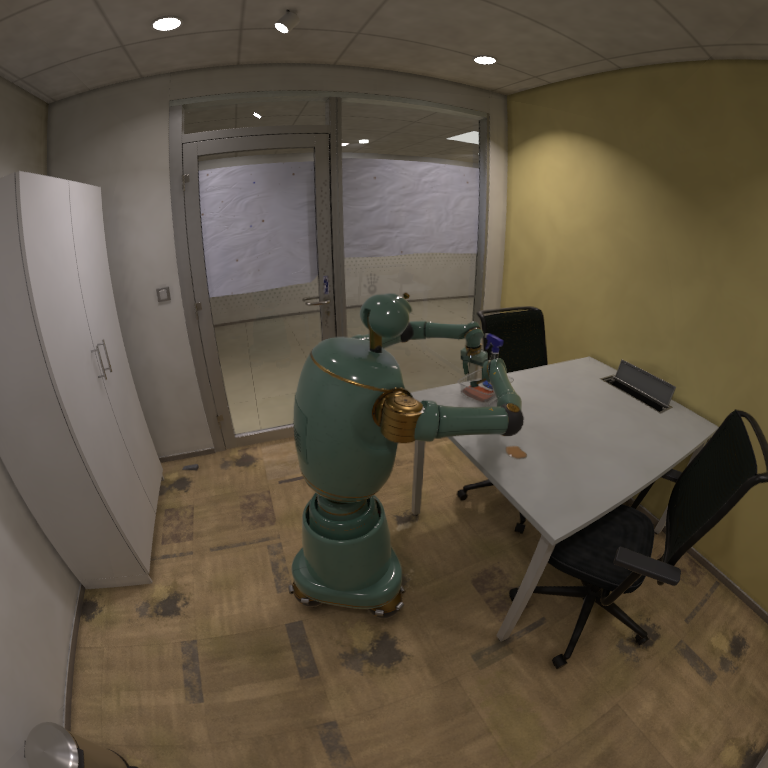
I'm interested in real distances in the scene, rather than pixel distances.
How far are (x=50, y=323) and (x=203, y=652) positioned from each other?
1.457m

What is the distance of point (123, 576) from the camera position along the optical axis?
138.4 cm

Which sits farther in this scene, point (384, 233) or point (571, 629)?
point (384, 233)

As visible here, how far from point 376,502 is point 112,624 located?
1466mm

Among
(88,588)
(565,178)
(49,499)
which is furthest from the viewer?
(565,178)

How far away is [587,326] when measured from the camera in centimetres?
212.9

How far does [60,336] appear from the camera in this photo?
103.5 centimetres

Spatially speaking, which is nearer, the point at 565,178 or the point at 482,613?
the point at 482,613

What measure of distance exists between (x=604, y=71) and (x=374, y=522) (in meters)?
2.702

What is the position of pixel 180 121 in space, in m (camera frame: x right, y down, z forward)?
(-1.187, -1.532, 1.571)

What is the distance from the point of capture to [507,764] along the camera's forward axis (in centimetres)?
77.1

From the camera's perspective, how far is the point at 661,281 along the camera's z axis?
1.552m

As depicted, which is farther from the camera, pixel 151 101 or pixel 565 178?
pixel 565 178

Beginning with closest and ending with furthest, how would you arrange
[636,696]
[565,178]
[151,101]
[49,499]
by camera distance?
[636,696] < [49,499] < [151,101] < [565,178]

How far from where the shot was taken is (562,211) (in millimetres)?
2090

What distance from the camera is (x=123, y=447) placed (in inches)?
61.41

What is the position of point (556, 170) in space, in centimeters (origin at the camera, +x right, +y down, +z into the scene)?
(115.0, -142.3, 202.4)

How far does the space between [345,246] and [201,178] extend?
105.4 centimetres

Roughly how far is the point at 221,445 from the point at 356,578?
1685 mm

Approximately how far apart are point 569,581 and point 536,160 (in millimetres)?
2640

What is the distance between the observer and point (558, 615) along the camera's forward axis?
135.2cm

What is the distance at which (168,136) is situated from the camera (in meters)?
1.581

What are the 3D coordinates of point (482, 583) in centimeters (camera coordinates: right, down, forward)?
(47.2, 95.6, 157.2)
